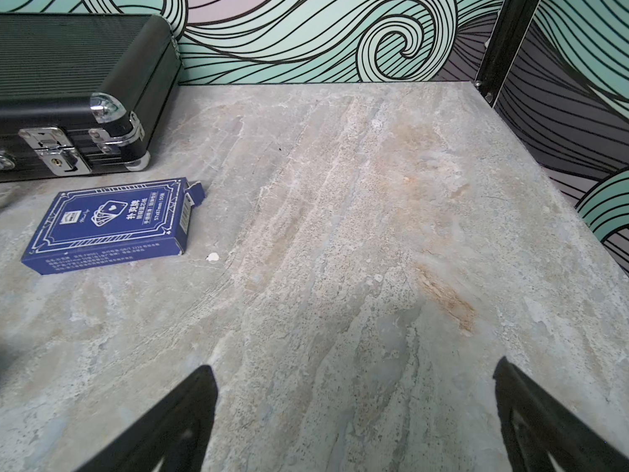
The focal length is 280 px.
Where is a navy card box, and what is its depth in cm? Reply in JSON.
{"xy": [110, 223], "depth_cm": 19.9}
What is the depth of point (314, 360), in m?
0.171
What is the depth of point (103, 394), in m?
0.154
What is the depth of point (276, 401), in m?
0.156
